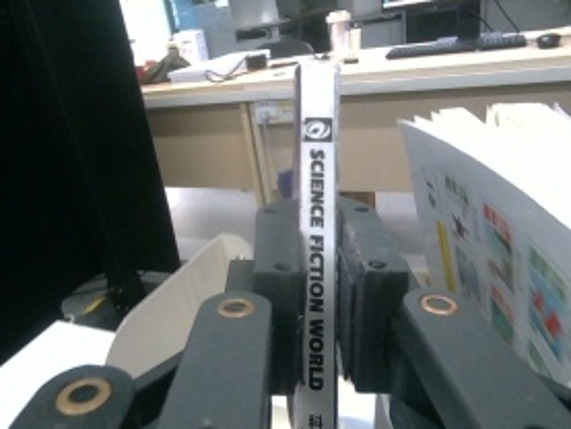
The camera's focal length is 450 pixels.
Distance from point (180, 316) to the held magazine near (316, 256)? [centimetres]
about 22.8 cm
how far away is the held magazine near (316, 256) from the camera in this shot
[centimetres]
about 9.0 cm
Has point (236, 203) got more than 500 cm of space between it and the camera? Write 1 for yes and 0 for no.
0
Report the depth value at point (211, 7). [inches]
about 174.4 in
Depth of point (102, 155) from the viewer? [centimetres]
about 145.5 cm
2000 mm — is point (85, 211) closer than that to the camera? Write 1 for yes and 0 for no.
1
